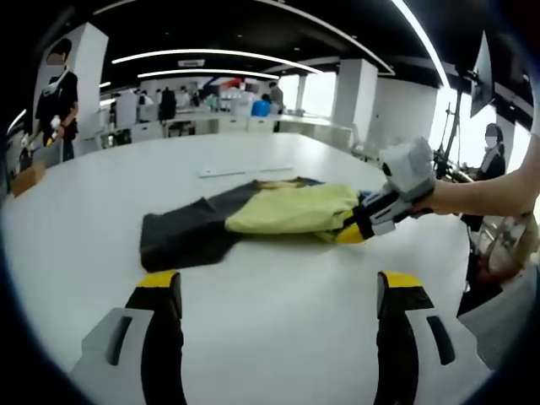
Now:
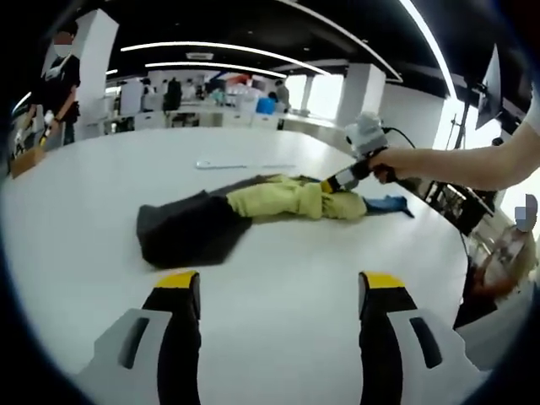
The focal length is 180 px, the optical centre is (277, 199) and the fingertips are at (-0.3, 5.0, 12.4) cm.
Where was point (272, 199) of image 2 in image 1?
[271, 204]
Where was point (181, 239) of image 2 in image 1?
[184, 245]
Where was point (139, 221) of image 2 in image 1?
[144, 229]
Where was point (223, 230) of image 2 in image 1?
[223, 236]
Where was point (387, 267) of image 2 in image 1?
[391, 262]
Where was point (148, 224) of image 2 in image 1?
[152, 231]
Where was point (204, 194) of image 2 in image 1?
[203, 201]
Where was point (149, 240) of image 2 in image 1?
[151, 247]
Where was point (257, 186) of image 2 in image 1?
[255, 191]
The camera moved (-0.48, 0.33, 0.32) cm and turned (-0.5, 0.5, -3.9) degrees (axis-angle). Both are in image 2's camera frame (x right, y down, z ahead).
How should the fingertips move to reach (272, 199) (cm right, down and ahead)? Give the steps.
Match in image 1: (271, 204)
Lens distortion: small
Corrected for the turn = (271, 204) rotated by (0.5, -0.5, 3.9) degrees = (269, 202)
Shift in x = 269 - 272 = -3 px, too small to triangulate
Depth ≈ 28.8 cm
Right of the camera = (x - centre x) · depth / focal length = (272 - 277) · 28.8 / 180 = -0.8 cm
Down from the camera = (y - centre y) · depth / focal length = (199 - 199) · 28.8 / 180 = 0.0 cm
From the fingertips = (right, down, depth) - fingertips = (-0.8, 0.0, 28.8) - (-0.3, 5.0, 12.4) = (-0.5, -5.0, 16.4) cm
Between the fingers? no
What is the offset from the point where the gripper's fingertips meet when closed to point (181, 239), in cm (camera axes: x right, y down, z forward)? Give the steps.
Match in image 1: (184, 245)
Lens distortion: too large to triangulate
Depth ≈ 18.8 cm
Right of the camera ≈ -11.4 cm
Down from the camera ≈ 4.7 cm
From the fingertips = (right, down, depth) - fingertips = (-11.4, 4.7, 18.8) - (-0.3, 5.0, 12.4) = (-11.1, -0.3, 6.4) cm
Between the fingers? no
